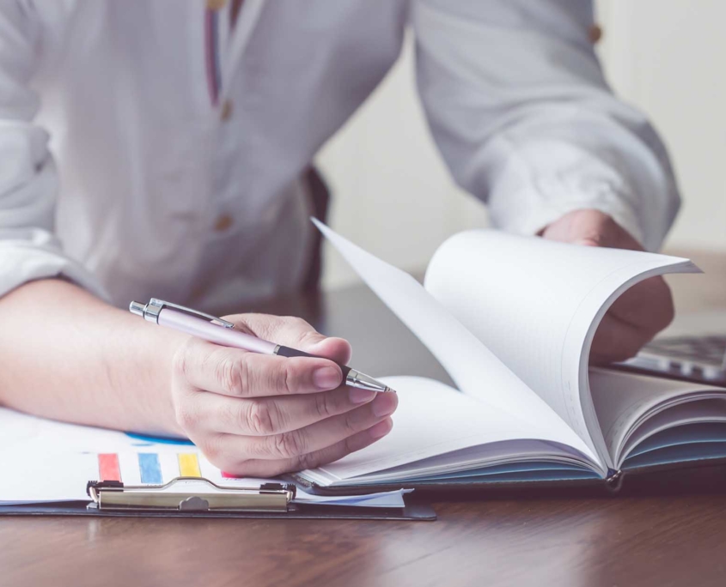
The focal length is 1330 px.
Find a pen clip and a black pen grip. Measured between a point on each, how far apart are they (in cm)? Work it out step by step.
Pen clip: at (161, 305), depth ≈ 65.4 cm
Black pen grip: at (303, 354), depth ≈ 61.2 cm
Gap in the image plane ≈ 7.5 cm
Depth gap = 65.4 − 61.2 = 4.2 cm
Total distance = √(gap in the image plane² + depth gap²) = √(7.5² + 4.2²) = 8.6 cm
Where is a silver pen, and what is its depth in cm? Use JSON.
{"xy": [234, 336], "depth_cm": 62.6}
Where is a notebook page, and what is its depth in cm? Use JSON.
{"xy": [442, 432], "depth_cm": 66.6}
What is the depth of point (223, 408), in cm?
61.9
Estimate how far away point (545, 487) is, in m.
0.644
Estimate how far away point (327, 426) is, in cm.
62.5
